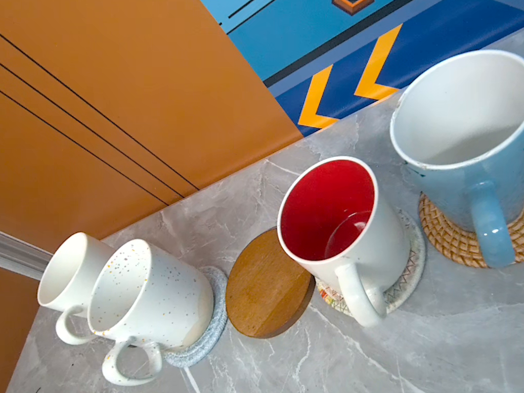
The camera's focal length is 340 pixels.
width across the plain white cup at (150,310)	4.4 inches
the red-inside cup at (327,206) depth value	11.9 inches
the plain white cup at (150,310) depth from viewpoint	12.3 inches
